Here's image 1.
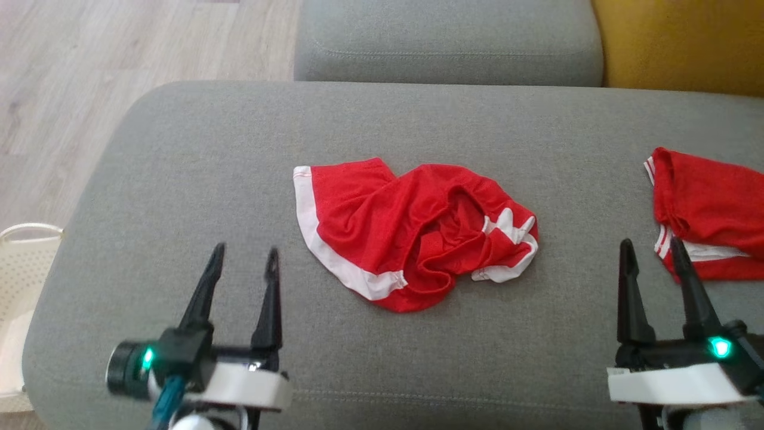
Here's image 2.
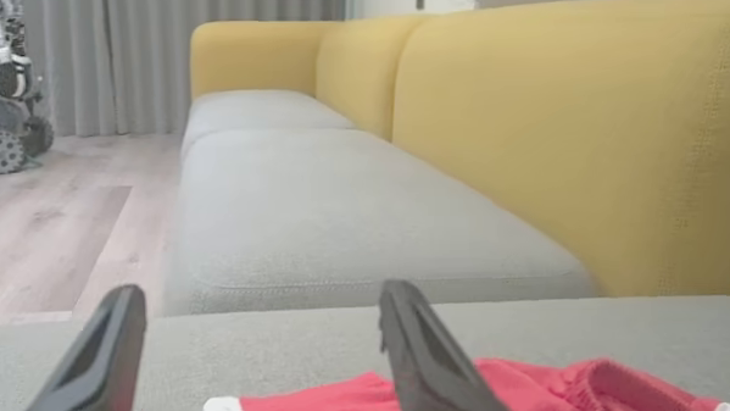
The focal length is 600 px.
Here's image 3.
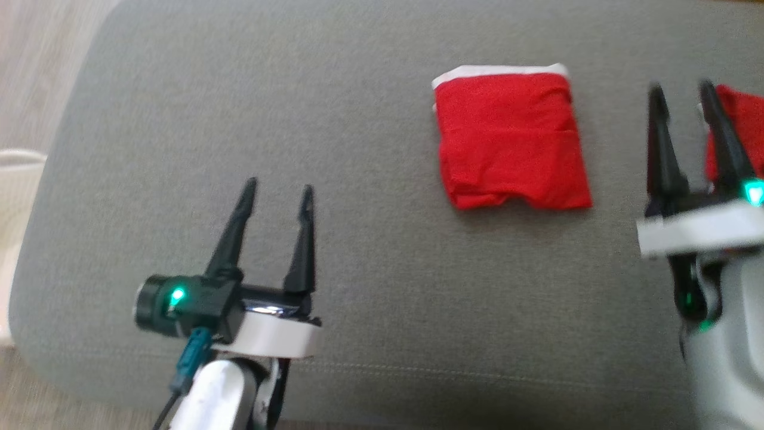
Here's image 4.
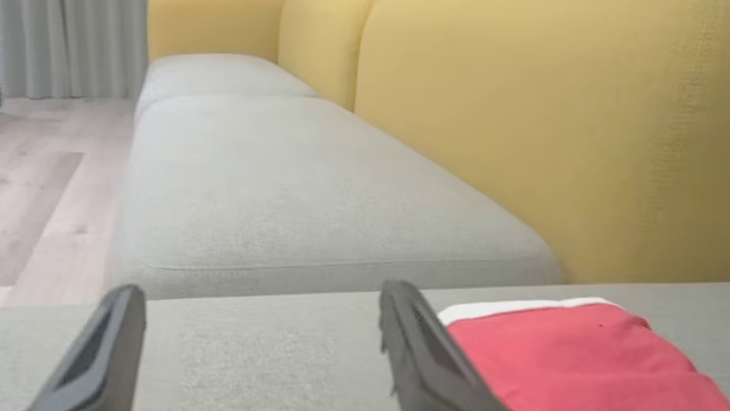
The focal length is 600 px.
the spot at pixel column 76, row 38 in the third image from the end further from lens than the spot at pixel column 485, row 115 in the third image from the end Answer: Yes
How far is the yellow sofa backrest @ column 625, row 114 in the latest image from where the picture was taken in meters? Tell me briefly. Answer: Somewhere near 0.763 m.
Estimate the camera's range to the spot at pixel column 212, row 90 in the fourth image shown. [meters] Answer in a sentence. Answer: The camera is 1.702 m from the spot at pixel column 212, row 90 in the fourth image shown.
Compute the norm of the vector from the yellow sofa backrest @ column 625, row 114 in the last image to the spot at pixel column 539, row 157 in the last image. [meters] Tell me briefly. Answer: Looks like 0.164 m.
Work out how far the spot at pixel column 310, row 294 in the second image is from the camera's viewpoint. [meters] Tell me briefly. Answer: 0.724 m or so.
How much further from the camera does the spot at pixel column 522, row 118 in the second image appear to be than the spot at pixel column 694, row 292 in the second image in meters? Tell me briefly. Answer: About 0.298 m.
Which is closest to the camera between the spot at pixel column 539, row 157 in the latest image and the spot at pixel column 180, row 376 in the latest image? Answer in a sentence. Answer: The spot at pixel column 180, row 376 in the latest image is nearer.
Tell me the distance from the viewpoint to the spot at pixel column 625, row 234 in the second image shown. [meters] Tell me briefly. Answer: About 0.855 m.
